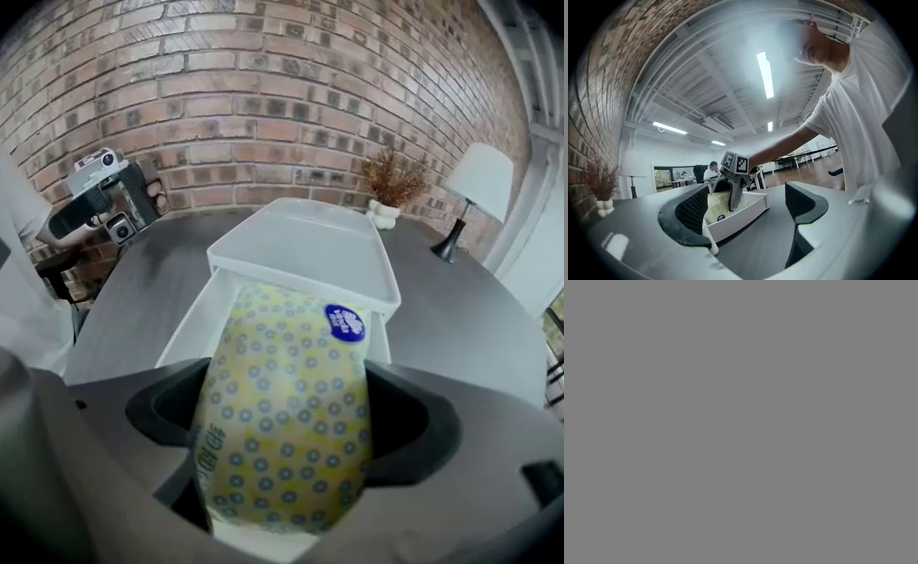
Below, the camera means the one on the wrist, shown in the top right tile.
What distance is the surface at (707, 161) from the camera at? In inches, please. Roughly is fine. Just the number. 186
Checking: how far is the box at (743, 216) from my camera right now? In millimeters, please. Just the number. 200
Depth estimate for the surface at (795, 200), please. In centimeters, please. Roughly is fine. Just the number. 8
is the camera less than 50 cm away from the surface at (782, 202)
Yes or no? yes
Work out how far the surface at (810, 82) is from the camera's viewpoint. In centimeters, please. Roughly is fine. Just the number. 205
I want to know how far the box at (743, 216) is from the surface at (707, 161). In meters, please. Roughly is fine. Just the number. 5.16
